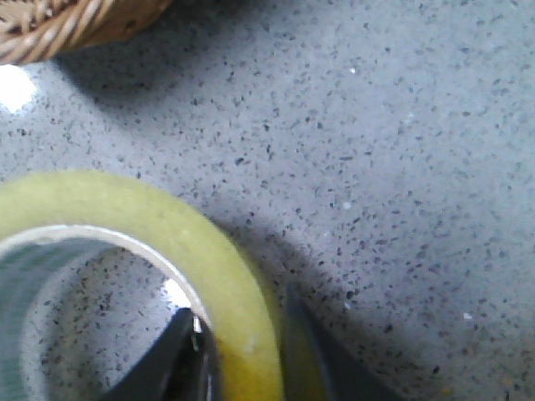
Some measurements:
**Question:** wrist view, how much up or down to line the jaws with the yellow basket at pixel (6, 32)? Round it.
**Answer:** up 7cm

**Question:** wrist view, how much up or down to line the jaws with the tape? Round it.
**Answer:** up 3cm

**Question:** How far does the TCP still need to travel forward to reach the level of the yellow basket? Round it.
**Answer:** 5cm

